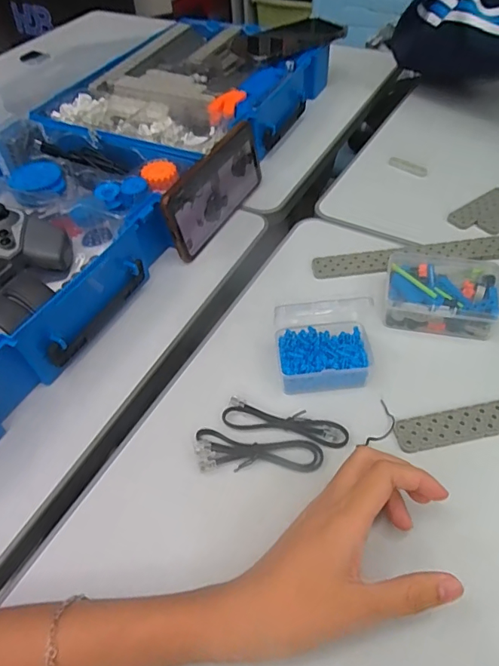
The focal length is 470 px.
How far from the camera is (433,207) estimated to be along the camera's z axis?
51.2 cm

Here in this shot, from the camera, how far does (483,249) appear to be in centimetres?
45.9

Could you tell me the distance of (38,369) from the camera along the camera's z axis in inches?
15.11

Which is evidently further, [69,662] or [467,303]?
[467,303]

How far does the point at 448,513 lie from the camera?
311 millimetres

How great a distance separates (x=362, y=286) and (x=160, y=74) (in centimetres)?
43.4

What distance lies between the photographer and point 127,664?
0.239m

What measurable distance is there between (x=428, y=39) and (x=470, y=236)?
0.329 m

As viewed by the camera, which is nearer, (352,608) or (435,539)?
(352,608)

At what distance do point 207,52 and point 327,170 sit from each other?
10.48 inches

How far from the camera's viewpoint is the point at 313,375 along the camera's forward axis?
363mm

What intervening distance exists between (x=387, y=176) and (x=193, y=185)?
247 millimetres

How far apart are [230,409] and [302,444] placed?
0.208 feet

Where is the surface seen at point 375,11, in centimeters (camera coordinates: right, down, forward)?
(31.4, -79.7, 116.3)

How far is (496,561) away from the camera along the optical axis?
290 millimetres

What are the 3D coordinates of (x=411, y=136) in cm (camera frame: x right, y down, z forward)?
(21.3, -25.8, 61.4)

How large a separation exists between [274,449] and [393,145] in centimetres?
45.2

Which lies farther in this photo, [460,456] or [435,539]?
[460,456]

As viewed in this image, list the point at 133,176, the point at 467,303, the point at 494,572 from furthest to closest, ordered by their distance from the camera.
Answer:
the point at 133,176
the point at 467,303
the point at 494,572

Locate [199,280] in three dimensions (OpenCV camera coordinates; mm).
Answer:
(-50, -53, 468)

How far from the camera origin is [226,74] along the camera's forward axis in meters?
0.684

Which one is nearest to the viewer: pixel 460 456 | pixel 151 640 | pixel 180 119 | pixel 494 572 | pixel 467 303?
pixel 151 640

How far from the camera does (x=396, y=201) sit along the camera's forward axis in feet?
1.725
